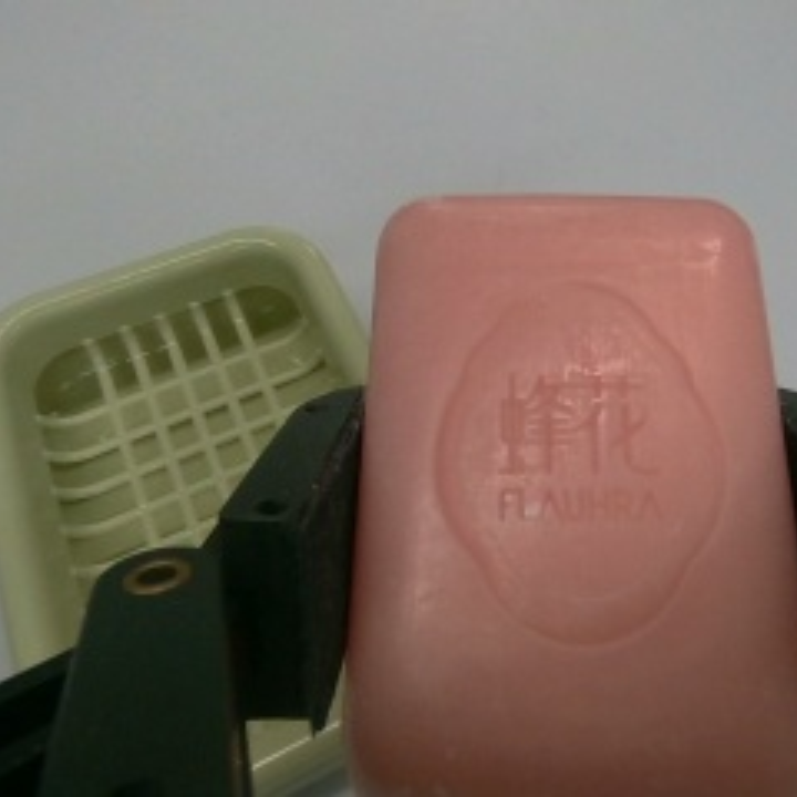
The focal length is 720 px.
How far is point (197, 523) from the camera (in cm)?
16.0
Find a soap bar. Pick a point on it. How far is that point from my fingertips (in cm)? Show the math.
Where the fingertips would meet: at (546, 446), depth ≈ 11.4 cm
Soap bar: at (579, 642), depth ≈ 7.0 cm
Forward = object depth − fingertip depth = 7.0 − 11.4 = -4.4 cm
Right of the fingertips ≈ 0.0 cm
Down from the fingertips ≈ 1.6 cm
Total distance = √(forward² + right² + down²) = √((-4.4)² + 0.0² + 1.6²) = 4.7 cm
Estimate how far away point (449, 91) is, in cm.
25.7
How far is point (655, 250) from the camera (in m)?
0.08
